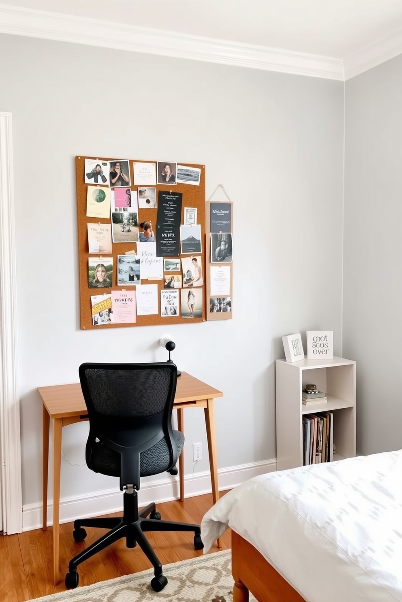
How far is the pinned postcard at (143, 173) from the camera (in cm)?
290.4
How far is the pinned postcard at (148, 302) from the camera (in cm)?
294.7
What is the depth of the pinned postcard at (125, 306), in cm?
289.6
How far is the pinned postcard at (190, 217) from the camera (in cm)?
302.5
